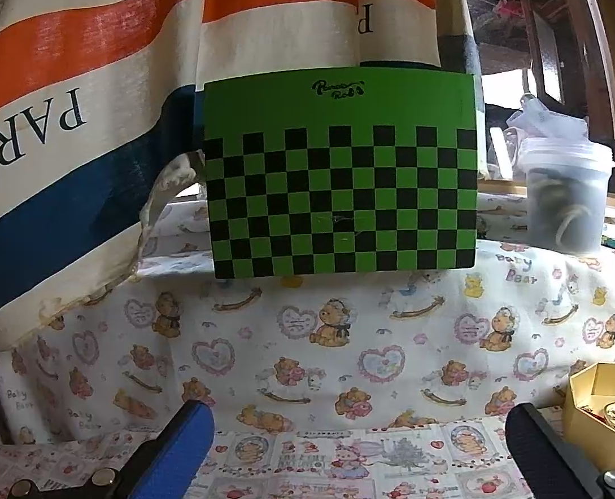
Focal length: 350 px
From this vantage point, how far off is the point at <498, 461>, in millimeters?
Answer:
188 mm.
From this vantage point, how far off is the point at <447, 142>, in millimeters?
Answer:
194 mm.
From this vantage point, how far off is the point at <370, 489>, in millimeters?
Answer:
185 mm.
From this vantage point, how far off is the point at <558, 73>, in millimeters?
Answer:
752 mm.
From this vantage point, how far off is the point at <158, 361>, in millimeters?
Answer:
260 mm.
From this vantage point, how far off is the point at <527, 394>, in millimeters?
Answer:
239 mm.
